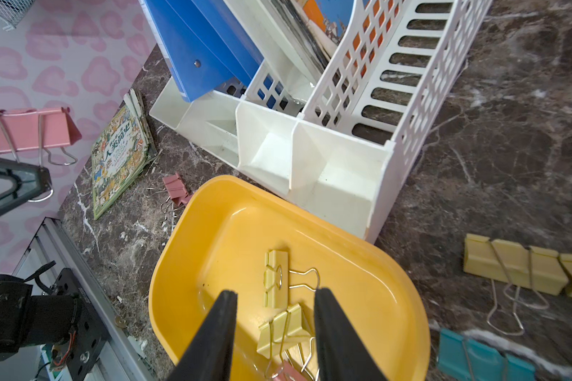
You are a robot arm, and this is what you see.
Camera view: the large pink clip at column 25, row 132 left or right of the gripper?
left
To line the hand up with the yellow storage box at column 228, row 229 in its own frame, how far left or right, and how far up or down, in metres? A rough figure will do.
0.06 m to the left / 0.12 m down
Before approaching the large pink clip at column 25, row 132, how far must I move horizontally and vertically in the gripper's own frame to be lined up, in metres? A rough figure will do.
0.16 m to the left / 0.04 m up
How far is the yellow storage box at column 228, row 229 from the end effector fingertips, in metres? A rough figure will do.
0.23 m
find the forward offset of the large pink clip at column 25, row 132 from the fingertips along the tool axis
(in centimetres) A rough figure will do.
8 cm
